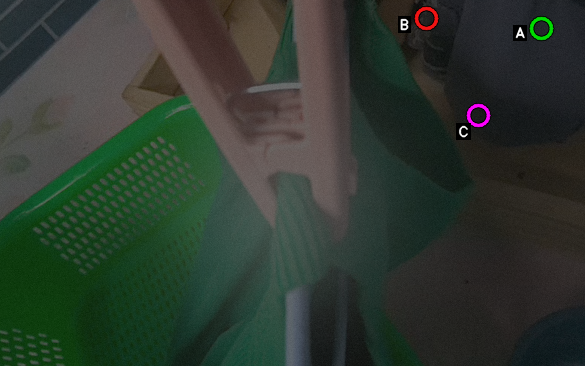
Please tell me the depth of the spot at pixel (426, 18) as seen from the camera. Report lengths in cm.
35.1 centimetres

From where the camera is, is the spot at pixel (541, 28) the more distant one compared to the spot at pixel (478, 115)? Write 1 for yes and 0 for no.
0

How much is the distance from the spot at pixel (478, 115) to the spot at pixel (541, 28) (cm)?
10.9 centimetres

